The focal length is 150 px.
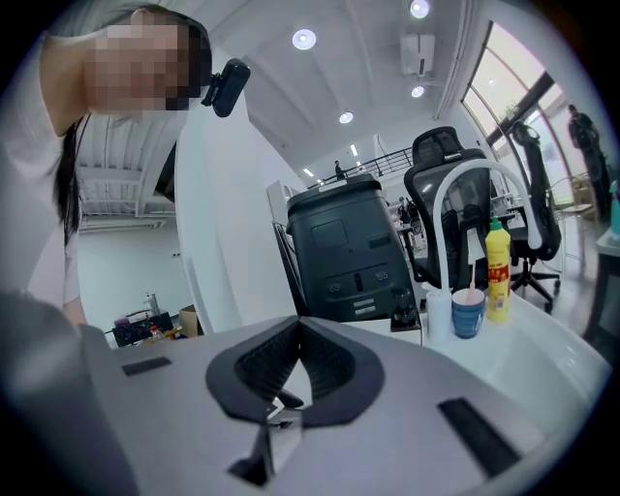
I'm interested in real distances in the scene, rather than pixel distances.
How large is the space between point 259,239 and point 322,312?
0.464 m

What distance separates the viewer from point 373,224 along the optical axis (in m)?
0.630

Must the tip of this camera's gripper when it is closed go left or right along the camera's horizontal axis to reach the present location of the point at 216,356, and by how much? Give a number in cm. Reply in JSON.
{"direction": "left", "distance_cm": 3.5}

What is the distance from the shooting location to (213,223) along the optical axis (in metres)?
0.347

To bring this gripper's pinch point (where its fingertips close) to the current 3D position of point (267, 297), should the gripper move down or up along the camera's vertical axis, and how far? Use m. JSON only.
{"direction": "down", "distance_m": 0.103}

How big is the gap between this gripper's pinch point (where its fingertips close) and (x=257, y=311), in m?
0.329

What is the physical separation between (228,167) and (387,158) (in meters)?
6.404

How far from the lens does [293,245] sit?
1158 mm

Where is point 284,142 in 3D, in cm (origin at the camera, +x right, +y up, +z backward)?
(-74.4, 368.8, -451.5)

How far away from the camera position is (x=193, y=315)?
1150 mm

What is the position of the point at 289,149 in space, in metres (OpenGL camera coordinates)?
(-0.604, 3.634, -4.854)

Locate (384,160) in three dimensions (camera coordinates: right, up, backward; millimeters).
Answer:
(3093, 3427, -4876)

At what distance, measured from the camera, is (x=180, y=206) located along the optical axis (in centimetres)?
100.7

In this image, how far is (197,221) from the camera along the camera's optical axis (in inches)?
15.27

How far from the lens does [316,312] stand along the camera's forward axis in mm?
687

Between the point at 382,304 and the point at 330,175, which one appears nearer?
the point at 382,304

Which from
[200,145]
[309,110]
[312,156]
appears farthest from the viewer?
[312,156]

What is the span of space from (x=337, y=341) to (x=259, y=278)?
1.268ft

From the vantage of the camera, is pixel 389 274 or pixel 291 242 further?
pixel 291 242

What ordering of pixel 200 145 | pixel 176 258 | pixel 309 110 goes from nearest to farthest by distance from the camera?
pixel 200 145 → pixel 176 258 → pixel 309 110

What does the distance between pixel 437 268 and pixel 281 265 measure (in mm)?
758

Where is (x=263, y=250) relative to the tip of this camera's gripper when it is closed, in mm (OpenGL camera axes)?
(-131, 43, -361)

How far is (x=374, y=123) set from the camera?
4061 mm

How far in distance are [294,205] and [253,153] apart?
294mm

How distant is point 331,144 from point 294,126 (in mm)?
1652

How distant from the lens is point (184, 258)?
99.0 centimetres

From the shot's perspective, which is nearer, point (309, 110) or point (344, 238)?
point (344, 238)
